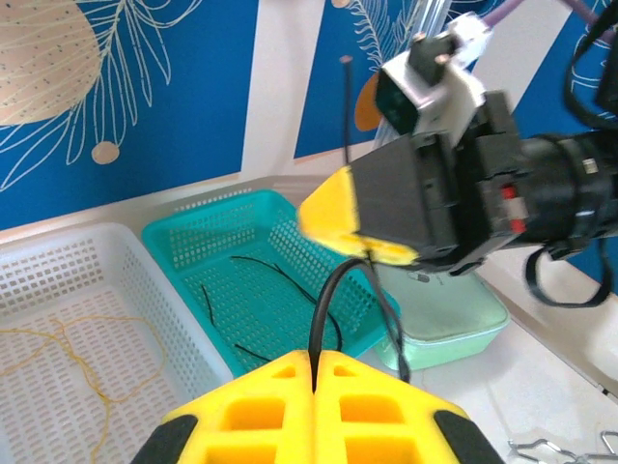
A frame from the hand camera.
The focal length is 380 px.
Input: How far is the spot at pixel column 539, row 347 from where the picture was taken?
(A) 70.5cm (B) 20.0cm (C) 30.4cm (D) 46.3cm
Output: (A) 70.5cm
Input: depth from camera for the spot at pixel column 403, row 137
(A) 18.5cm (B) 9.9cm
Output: (A) 18.5cm
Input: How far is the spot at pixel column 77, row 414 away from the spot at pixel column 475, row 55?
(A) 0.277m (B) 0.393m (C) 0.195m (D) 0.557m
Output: (D) 0.557m
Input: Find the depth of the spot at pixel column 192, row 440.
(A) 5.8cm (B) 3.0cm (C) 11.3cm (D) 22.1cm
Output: (A) 5.8cm
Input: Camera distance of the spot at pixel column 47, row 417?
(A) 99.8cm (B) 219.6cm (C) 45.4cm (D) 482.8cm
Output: (C) 45.4cm
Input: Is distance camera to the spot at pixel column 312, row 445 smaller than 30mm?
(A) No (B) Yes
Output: (A) No
